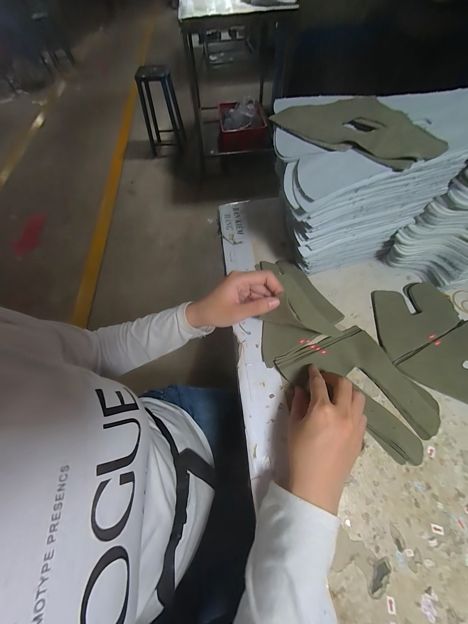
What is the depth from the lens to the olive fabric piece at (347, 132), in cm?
26.5
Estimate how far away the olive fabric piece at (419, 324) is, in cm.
34.7
